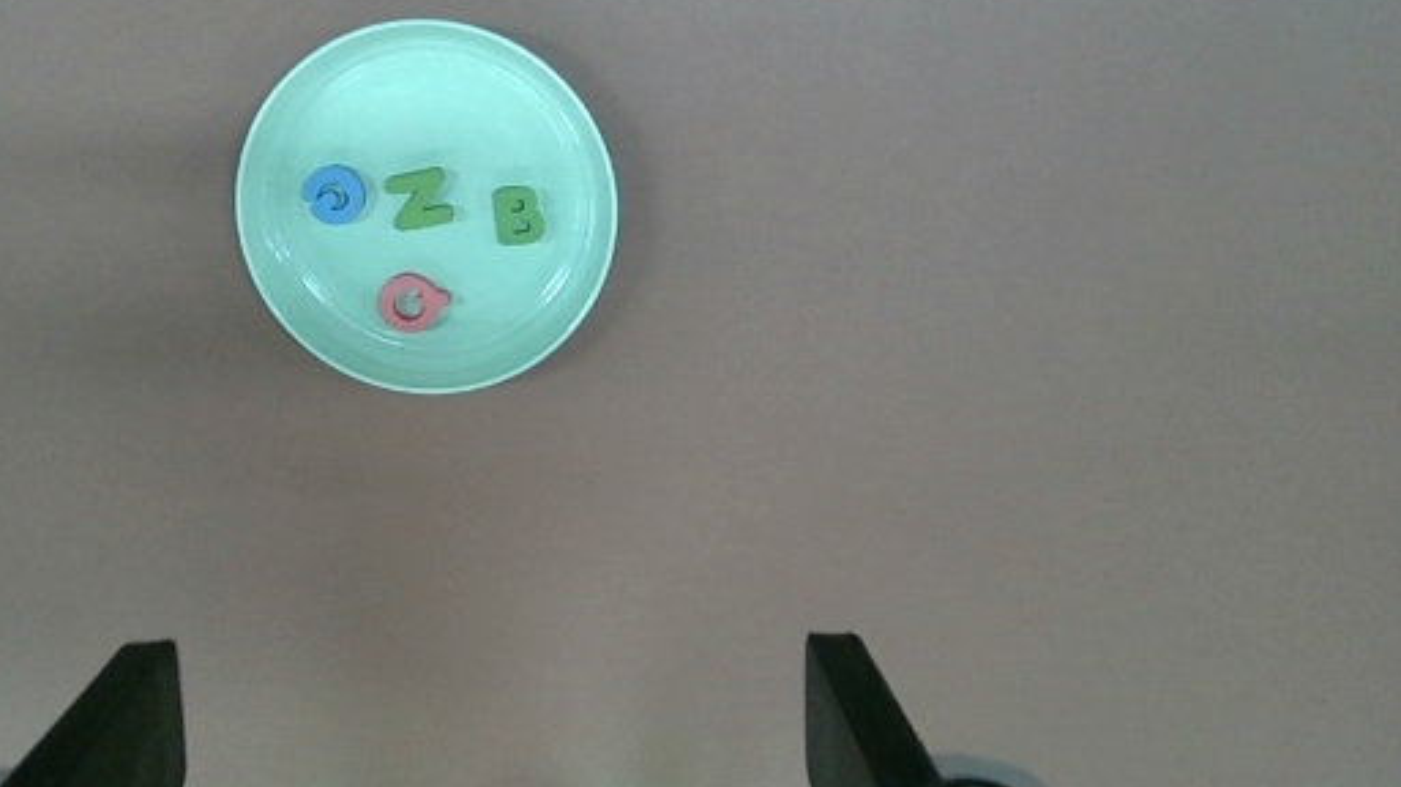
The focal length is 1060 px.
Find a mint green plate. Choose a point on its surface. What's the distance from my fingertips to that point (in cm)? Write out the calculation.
Where the fingertips would meet: pixel (493, 654), depth ≈ 16.4 cm
Mint green plate: pixel (506, 236), depth ≈ 56.9 cm
Forward = object depth - fingertip depth = 56.9 - 16.4 = 40.5 cm
Right of the fingertips ≈ -2.0 cm
Down from the fingertips ≈ -7.8 cm
Straight-line distance = sqrt(forward^2 + right^2 + down^2) = sqrt(40.5^2 + (-2.0)^2 + (-7.8)^2) = 41.3 cm
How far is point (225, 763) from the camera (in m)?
0.668
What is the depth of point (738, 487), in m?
0.612
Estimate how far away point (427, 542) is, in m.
0.625
